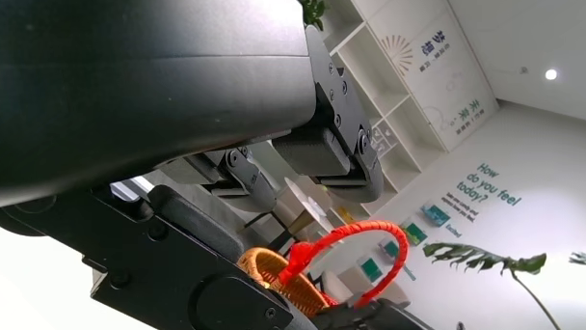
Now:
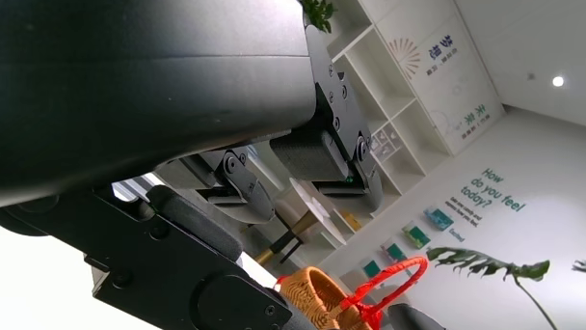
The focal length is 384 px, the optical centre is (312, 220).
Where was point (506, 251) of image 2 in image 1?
[503, 245]
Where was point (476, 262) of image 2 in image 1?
[473, 257]
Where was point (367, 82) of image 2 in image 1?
[361, 80]
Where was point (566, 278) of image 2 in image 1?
[563, 270]
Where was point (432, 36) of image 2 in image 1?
[424, 32]
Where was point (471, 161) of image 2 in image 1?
[466, 156]
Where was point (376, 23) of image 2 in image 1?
[368, 20]
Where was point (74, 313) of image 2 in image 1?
[51, 314]
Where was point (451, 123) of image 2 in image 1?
[445, 118]
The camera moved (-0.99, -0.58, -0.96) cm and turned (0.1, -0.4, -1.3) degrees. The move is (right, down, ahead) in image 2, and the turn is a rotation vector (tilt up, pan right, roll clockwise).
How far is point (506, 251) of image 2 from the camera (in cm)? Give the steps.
Same point in image 1: (503, 245)
Lens distortion: small
Corrected for the turn = (503, 245) rotated by (-0.1, 0.4, 1.3) degrees = (506, 250)
Parallax in y = 250 - 251 = -1 px, too small to triangulate
Depth ≈ 315.0 cm
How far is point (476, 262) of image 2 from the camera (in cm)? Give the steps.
Same point in image 1: (473, 257)
Lens distortion: small
Corrected for the turn = (473, 257) rotated by (-0.1, 0.4, 1.3) degrees = (475, 261)
Parallax in x = 475 - 476 = -1 px, too small to triangulate
Depth ≈ 207.9 cm
